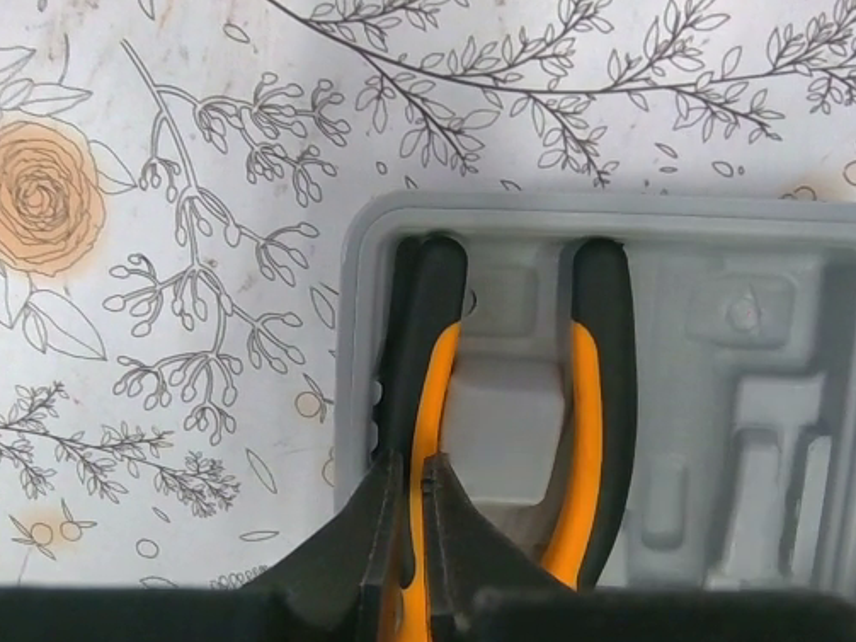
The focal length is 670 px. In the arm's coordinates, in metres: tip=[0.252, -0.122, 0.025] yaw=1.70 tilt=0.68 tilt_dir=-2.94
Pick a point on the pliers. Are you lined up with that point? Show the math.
Pliers: at (433, 263)
Spot straight below the gripper: (418, 440)
Error right in the image: about 0.005 m
Error up in the image: about 0.046 m
Image right, in the arm's axes = (cos(yaw), sin(yaw)) = (cos(1.70), sin(1.70)) = (-0.129, 0.992)
Image up, in the arm's axes = (-sin(yaw), cos(yaw)) = (-0.992, -0.129)
Move = error right * image right + error up * image up = 0.005 * (-0.129, 0.992) + 0.046 * (-0.992, -0.129) = (-0.046, -0.001) m
Target = tip + move = (0.252, -0.122) + (-0.046, -0.001) = (0.206, -0.123) m
Distance to move = sqrt((-0.046)^2 + (-0.001)^2) = 0.046 m
Lined up (within 0.02 m)? 0.046 >= 0.02, so no
